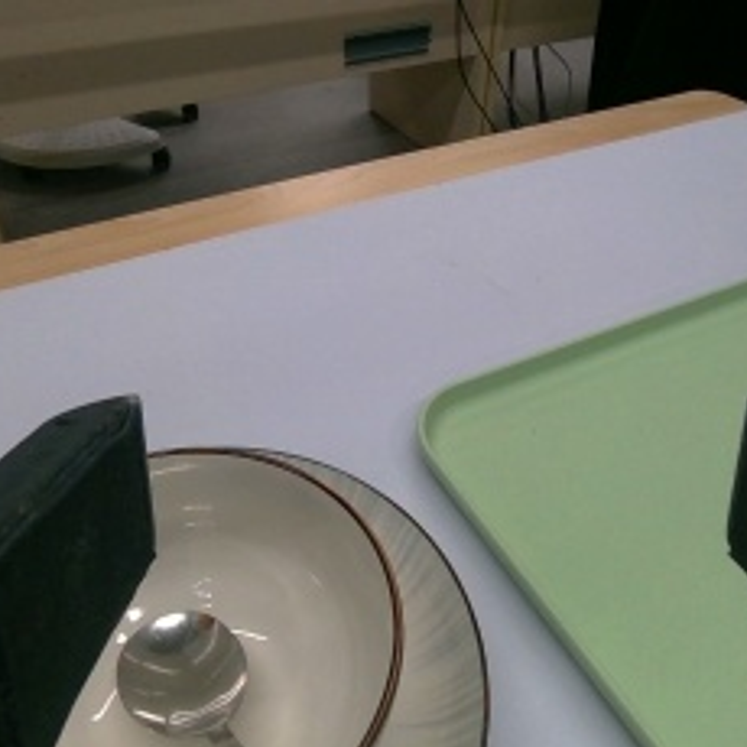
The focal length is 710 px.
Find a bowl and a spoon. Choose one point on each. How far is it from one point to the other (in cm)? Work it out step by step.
Bowl: pixel (287, 563), depth: about 21.0 cm
Spoon: pixel (180, 670), depth: about 20.3 cm
Gap in the image plane: about 4.2 cm
Depth gap = 21.0 - 20.3 = 0.7 cm
Straight-line distance = sqrt(gap in the image plane^2 + depth gap^2) = sqrt(4.2^2 + 0.7^2) = 4.3 cm
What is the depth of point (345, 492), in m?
0.259
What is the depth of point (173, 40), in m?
1.321
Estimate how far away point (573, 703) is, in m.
0.230
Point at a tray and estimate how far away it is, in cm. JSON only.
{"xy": [719, 375], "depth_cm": 34.9}
